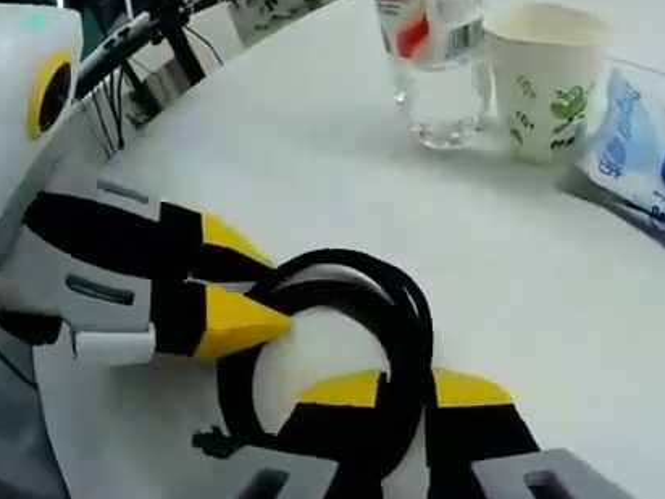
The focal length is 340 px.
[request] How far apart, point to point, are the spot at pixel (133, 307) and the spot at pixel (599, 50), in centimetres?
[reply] About 22.0 centimetres
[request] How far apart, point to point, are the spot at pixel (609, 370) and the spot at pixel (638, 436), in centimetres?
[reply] About 3.3 centimetres
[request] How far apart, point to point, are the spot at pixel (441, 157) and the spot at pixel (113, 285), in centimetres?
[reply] About 18.6 centimetres
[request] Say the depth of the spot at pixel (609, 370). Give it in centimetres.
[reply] About 9.5 centimetres
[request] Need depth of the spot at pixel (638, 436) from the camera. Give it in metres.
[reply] About 0.074 metres
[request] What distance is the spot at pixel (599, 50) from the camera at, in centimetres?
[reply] About 10.0 centimetres
